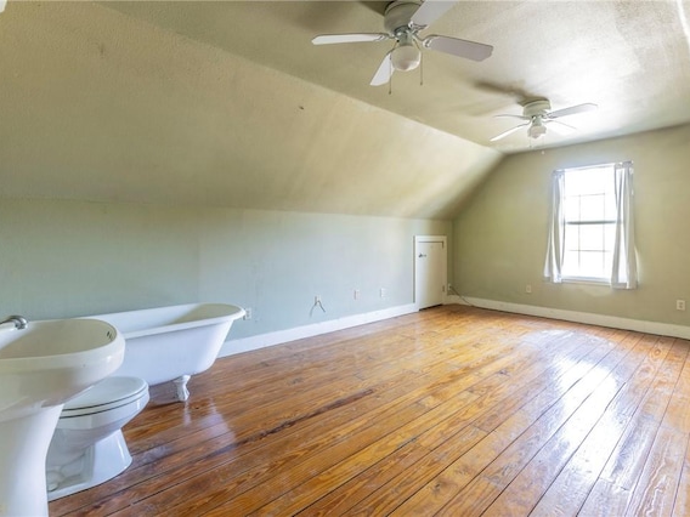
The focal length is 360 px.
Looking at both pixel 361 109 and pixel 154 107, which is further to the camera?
pixel 361 109

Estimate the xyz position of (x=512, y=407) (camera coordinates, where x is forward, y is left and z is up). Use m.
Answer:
(2.56, -1.19, -1.06)

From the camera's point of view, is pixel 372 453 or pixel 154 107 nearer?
pixel 372 453

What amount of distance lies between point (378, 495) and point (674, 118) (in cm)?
492

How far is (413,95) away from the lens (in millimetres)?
3157

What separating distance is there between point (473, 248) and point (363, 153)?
331 centimetres

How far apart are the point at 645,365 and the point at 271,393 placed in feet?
11.4

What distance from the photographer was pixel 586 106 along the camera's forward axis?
2976 millimetres

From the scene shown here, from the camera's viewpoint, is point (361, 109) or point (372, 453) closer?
point (372, 453)

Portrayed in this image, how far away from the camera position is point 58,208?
276cm

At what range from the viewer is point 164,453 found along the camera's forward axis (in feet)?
6.58

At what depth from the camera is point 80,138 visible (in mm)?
2465

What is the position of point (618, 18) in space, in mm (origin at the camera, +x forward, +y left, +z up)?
(2110, -1610, 1411)

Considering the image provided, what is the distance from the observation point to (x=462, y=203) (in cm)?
615

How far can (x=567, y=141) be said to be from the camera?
192 inches

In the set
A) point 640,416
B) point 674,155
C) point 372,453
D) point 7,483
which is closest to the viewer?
point 7,483

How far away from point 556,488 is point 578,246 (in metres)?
4.37

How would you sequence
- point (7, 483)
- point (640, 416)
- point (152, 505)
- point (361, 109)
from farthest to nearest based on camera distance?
point (361, 109)
point (640, 416)
point (152, 505)
point (7, 483)

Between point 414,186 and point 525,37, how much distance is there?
8.69ft

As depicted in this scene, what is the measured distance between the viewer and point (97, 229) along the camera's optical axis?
293cm

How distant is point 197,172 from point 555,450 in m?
3.30

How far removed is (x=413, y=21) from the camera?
183 centimetres

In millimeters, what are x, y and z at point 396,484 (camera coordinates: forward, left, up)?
(1749, -252, -1110)
